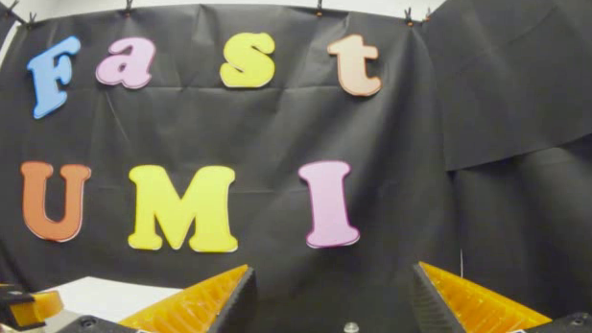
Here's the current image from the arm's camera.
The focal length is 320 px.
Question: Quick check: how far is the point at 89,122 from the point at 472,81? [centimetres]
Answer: approx. 130.6 cm

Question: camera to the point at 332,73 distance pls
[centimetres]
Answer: approx. 101.7 cm

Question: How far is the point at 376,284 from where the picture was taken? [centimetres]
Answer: approx. 87.0 cm

